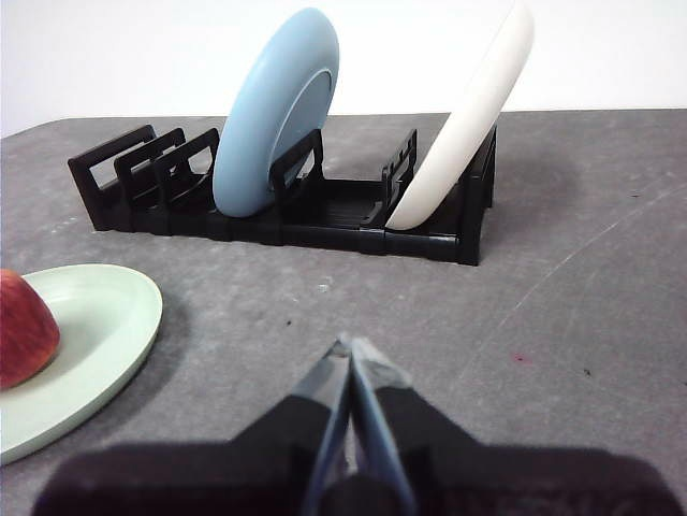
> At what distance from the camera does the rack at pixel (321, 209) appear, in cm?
Around 49.9 cm.
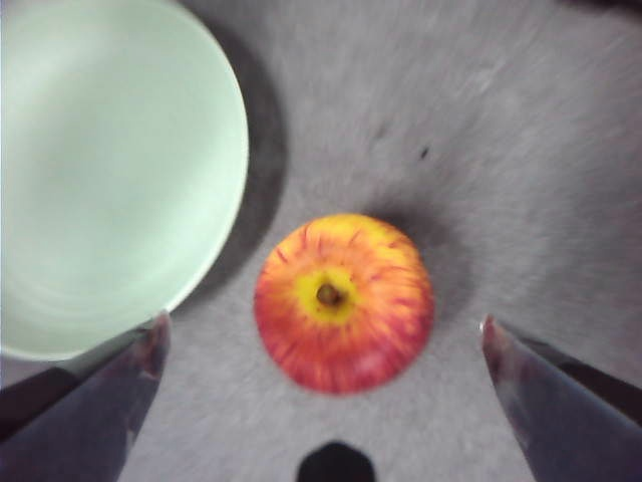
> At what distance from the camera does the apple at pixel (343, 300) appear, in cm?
Around 16.3 cm.
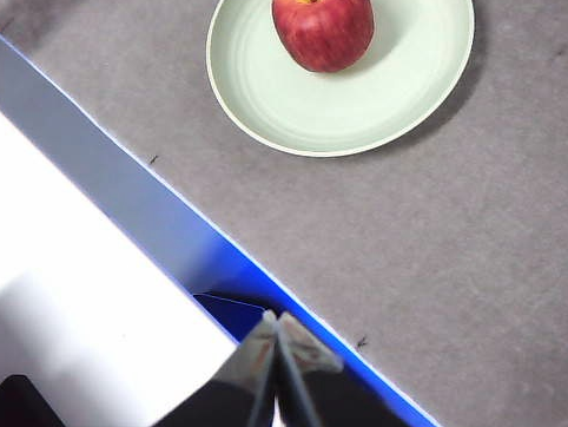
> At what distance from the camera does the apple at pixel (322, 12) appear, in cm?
Around 36.2 cm.
